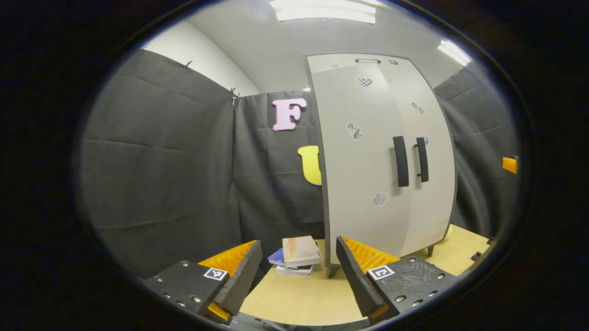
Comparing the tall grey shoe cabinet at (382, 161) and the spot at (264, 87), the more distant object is the spot at (264, 87).
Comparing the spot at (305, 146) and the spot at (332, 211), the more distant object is the spot at (305, 146).
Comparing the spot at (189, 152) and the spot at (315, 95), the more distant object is the spot at (189, 152).
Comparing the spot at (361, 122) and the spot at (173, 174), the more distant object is the spot at (173, 174).
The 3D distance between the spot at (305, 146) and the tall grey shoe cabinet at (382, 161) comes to 31.5 inches.
